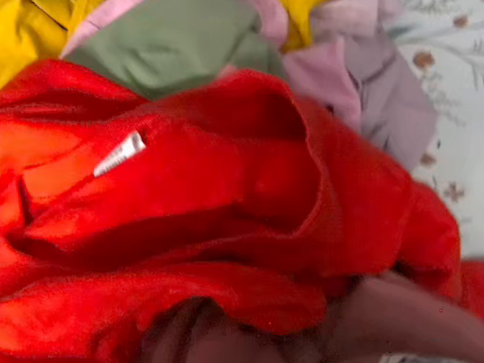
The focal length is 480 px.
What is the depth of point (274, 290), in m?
0.23
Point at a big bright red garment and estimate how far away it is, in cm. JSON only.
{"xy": [259, 207], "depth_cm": 23.9}
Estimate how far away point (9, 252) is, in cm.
25.2
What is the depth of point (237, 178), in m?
0.24
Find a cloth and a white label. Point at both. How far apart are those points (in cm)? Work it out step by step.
Cloth: at (187, 34), depth ≈ 29.3 cm
White label: at (134, 144), depth ≈ 24.0 cm
Difference across the image ≈ 6.6 cm
Depth difference = 29.3 - 24.0 = 5.3 cm
Distance = √(difference across the image² + depth difference²) = √(6.6² + 5.3²) = 8.5 cm
